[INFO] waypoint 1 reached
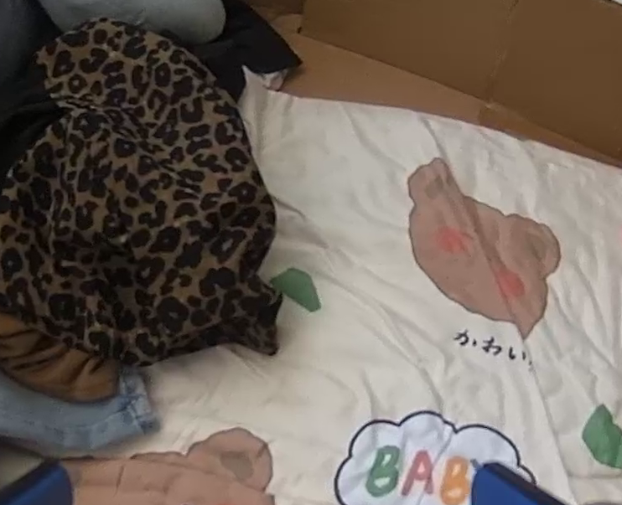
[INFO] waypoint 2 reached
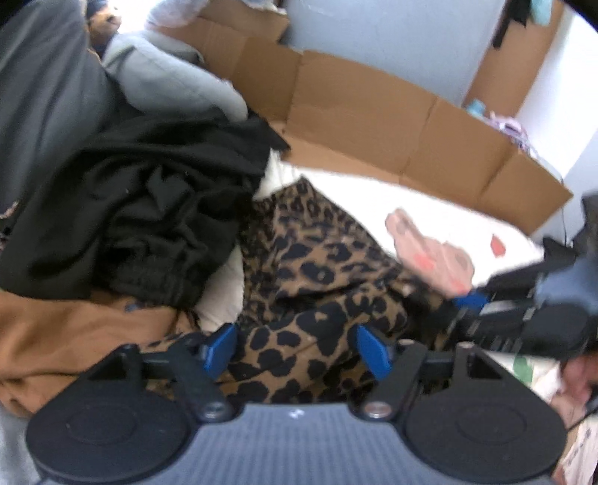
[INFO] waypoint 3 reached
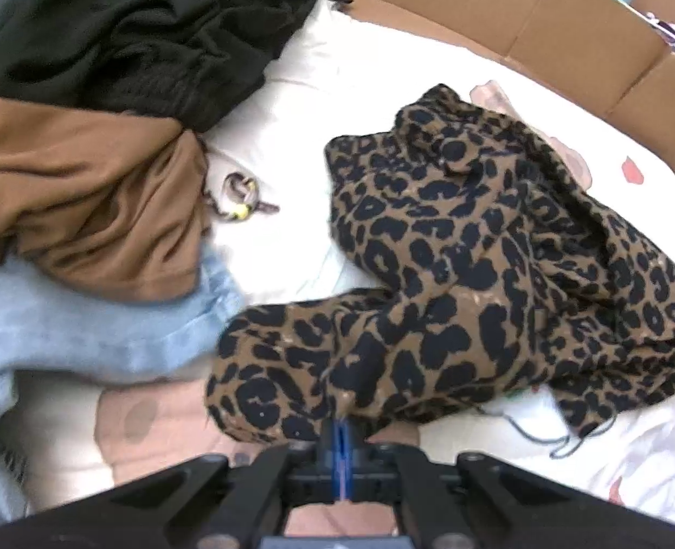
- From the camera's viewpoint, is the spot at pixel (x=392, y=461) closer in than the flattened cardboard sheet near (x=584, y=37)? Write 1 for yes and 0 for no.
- 1
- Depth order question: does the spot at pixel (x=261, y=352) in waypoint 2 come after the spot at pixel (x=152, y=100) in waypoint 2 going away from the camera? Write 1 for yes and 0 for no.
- 0
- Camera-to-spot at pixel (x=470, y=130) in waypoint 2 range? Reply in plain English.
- The depth is 44.8 centimetres.
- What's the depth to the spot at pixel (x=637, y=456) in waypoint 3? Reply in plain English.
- Depth: 27.4 centimetres.
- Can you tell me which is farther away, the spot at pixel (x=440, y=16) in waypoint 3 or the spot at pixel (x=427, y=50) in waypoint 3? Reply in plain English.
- The farther one is the spot at pixel (x=440, y=16) in waypoint 3.
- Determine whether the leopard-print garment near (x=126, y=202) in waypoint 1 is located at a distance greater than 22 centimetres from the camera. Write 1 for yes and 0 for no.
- 1
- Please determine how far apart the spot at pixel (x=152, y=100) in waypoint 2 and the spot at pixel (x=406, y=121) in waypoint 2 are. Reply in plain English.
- 47.2 centimetres or so.
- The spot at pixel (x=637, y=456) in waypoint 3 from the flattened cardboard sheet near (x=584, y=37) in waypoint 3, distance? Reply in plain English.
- That's roughly 60.4 centimetres.
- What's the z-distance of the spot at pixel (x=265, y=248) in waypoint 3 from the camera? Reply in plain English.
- The spot at pixel (x=265, y=248) in waypoint 3 sits about 29.1 centimetres away.
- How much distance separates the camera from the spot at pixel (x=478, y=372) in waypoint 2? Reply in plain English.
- Estimated at 7.6 centimetres.
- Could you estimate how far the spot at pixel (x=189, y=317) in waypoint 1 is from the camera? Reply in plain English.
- 49.6 centimetres from the camera.
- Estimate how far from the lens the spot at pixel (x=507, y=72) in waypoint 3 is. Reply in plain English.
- Approximately 47.9 centimetres.
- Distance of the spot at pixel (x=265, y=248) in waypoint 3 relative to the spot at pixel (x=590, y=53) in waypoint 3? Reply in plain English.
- Looks like 61.6 centimetres.
